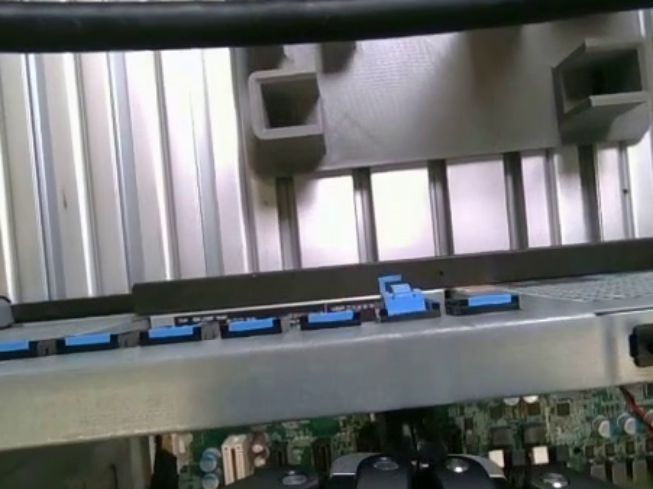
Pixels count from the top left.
Question: Tell me how far it is between pixel (x=354, y=104) and pixel (x=506, y=101). (Unit: m) Round it.
Answer: roughly 0.08 m

Question: Is it pixel (x=144, y=224) or pixel (x=513, y=384) that's farther from the camera?
Answer: pixel (x=144, y=224)

Question: Give the 3D distance separating pixel (x=262, y=126) and pixel (x=19, y=217). (Unit: m) Round it.
Answer: roughly 0.14 m

Question: Tell me the distance between the camera and pixel (x=506, y=101). (Unit: m) Round it.
Answer: roughly 0.29 m

Question: Measure how far pixel (x=513, y=384) and pixel (x=144, y=224) are from each other. (Unit: m) Round it.
Answer: roughly 0.23 m

Question: What's the camera's distance to pixel (x=354, y=104), in m? Round it.
Answer: roughly 0.29 m

Question: Which is at a greater distance from the camera, pixel (x=19, y=217) or pixel (x=262, y=126)?
Answer: pixel (x=19, y=217)

Question: Distance from camera to pixel (x=362, y=424): does it exceed 0.1 m?
Answer: yes

